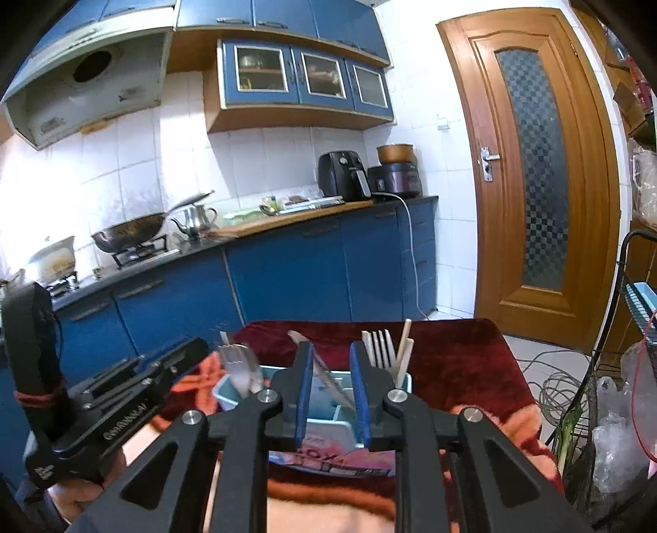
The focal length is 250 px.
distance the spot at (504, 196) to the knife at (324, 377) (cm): 126.7
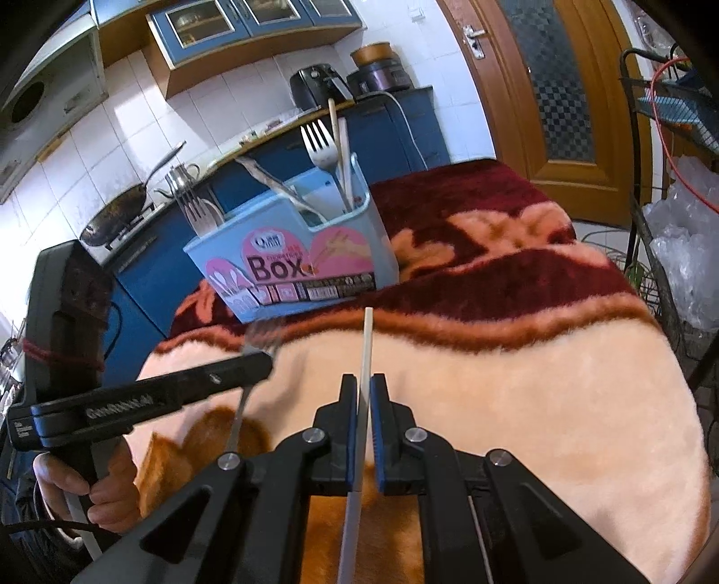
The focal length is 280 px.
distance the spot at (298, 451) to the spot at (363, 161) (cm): 112.6
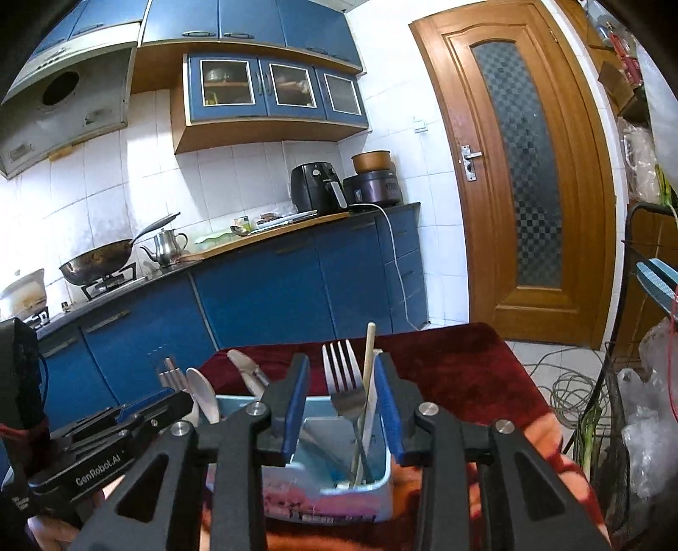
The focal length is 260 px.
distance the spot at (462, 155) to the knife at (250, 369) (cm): 129.4
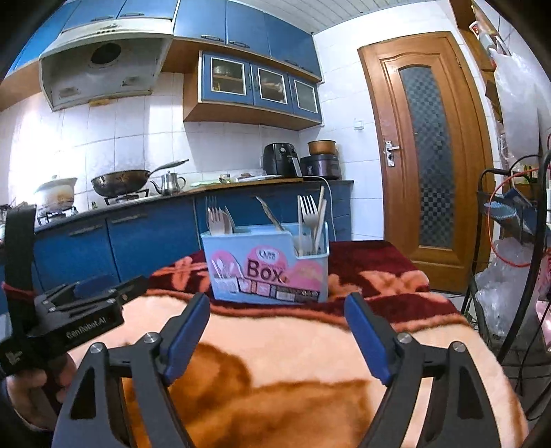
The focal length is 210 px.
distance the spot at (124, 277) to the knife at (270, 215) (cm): 69.3
